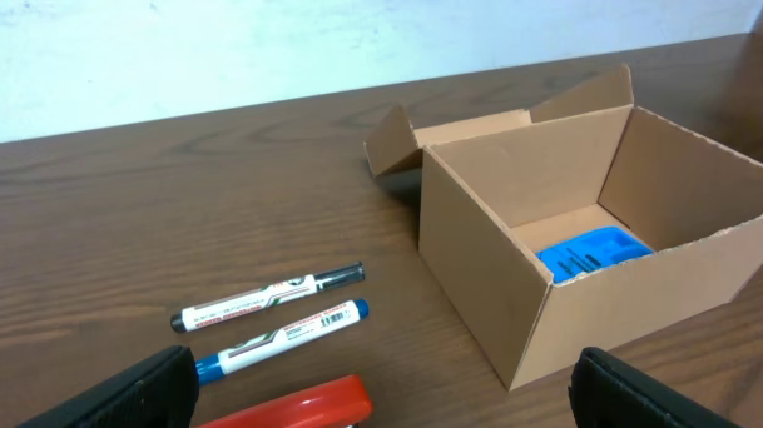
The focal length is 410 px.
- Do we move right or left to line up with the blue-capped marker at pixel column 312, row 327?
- The answer is left.
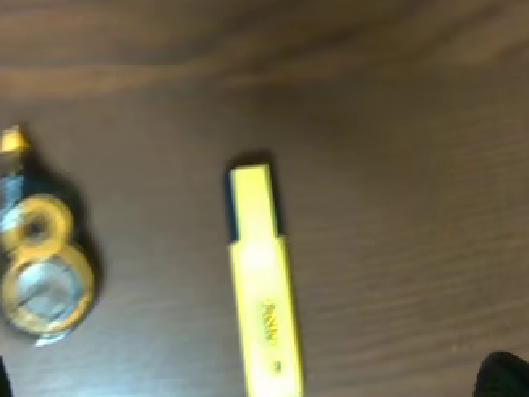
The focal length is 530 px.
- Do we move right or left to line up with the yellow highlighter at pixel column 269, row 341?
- The answer is right.
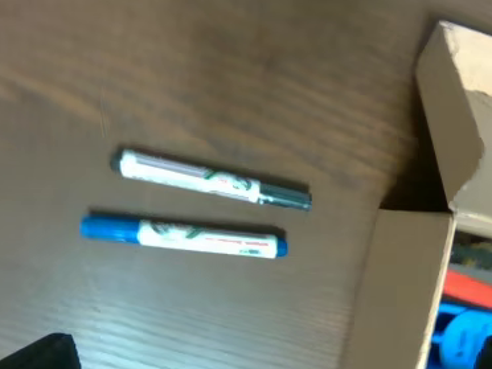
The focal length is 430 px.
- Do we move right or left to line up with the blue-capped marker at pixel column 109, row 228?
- The answer is left.
